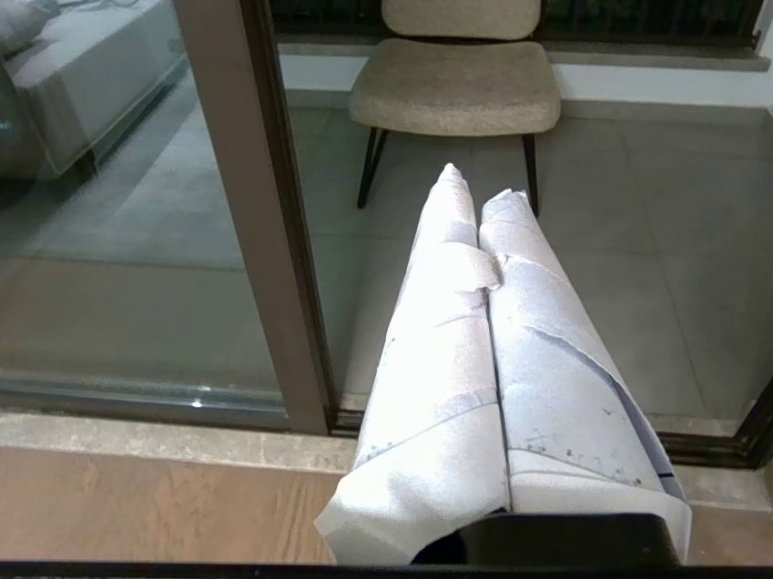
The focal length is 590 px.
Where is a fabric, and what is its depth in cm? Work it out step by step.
Pixel: (434, 88)
Endpoints: (354, 86), (558, 90)
Size in pixels = sqrt((558 - 354)**2 + (90 - 86)**2) = 204 px
True size ~ 62.1 cm
Distance = focal length * true size / size in pixels = 590 * 62.1 / 204 = 179.6 cm
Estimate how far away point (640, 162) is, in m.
2.133
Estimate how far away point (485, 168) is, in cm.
210.8
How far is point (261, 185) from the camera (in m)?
0.878
